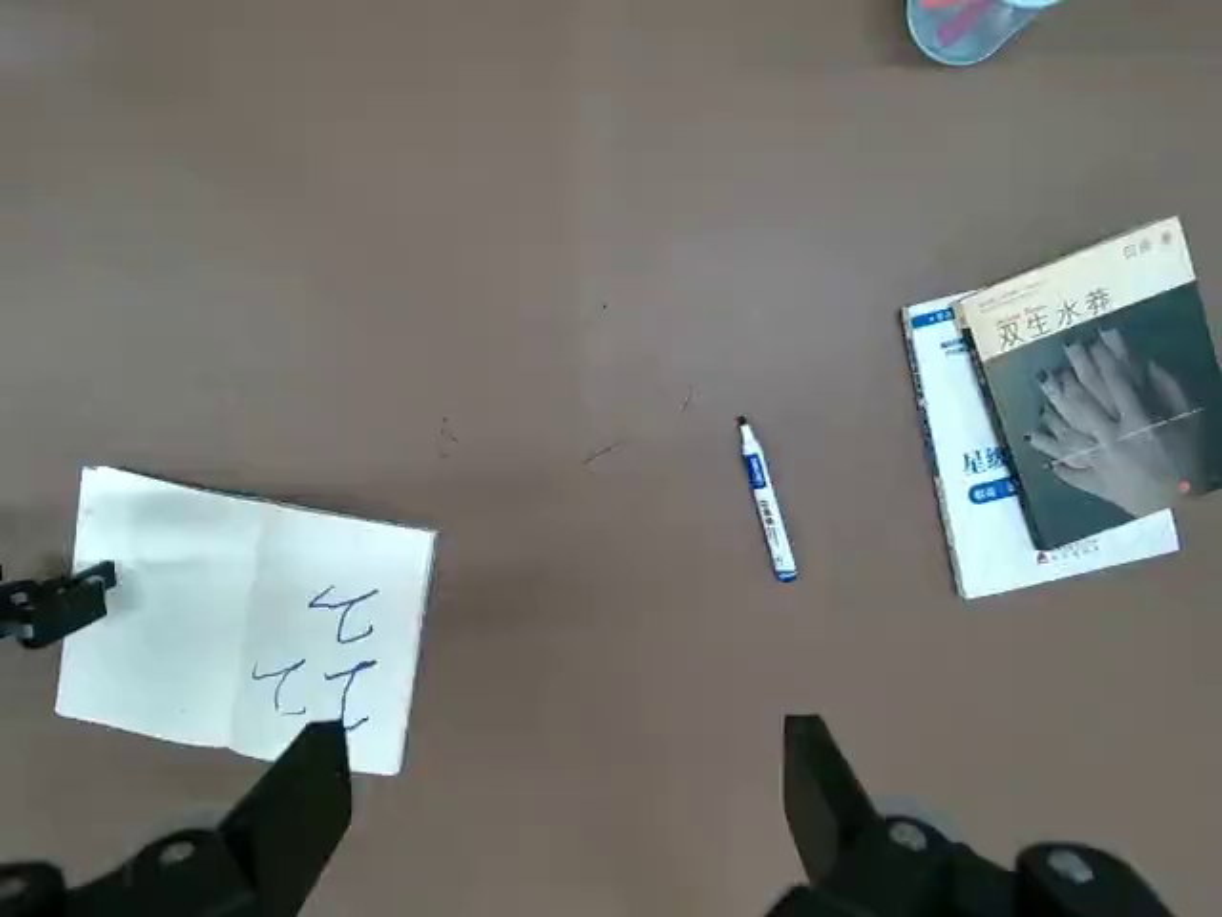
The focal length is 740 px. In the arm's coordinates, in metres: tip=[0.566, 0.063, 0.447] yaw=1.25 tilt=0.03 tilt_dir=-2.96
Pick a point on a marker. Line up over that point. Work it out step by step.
Marker: pixel (753, 453)
Going straight down, the gripper lands at: (613, 481)
Error right in the image ≈ 0.110 m
Error up in the image ≈ 0.022 m
Image right, in the arm's axes = (cos(yaw), sin(yaw)) = (cos(1.25), sin(1.25)) = (0.315, 0.949)
Image up, in the arm's axes = (-sin(yaw), cos(yaw)) = (-0.949, 0.315)
Move = error right × image right + error up × image up = 0.110 × (0.315, 0.949) + 0.022 × (-0.949, 0.315) = (0.014, 0.111) m
Target = tip + move = (0.566, 0.063) + (0.014, 0.111) = (0.580, 0.174) m
Distance to move = √(0.014² + 0.111²) = 0.112 m
Lined up before moving (within 0.02 m)? 0.112 ≥ 0.02, so no
